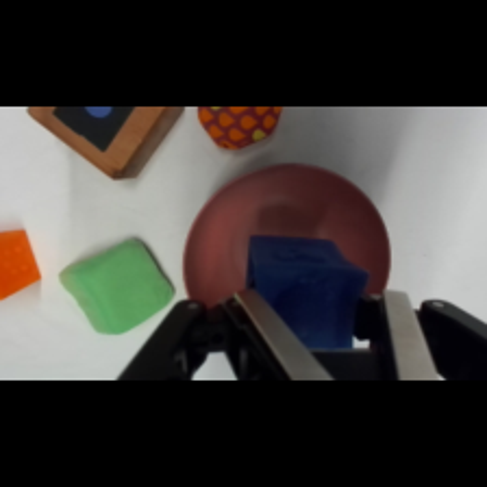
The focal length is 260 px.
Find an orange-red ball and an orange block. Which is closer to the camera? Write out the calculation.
Orange-red ball: at (240, 122), depth ≈ 20.6 cm
Orange block: at (16, 261), depth ≈ 26.3 cm
Compare the depths: 20.6 < 26.3
Answer: orange-red ball
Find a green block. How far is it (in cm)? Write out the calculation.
Location: (118, 285)
Endpoints: (98, 252), (140, 323)
Apparent size = √((140 - 98)² + (323 - 252)²) = 82 px
Physical size ≈ 8.0 cm
Distance = focal length × physical size / apparent size = 260 × 8.0 / 82 = 25.4 cm
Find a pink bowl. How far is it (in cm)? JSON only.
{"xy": [229, 222], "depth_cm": 26.2}
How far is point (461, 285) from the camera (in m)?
0.295
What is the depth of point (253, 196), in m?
0.255
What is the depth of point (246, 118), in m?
0.204
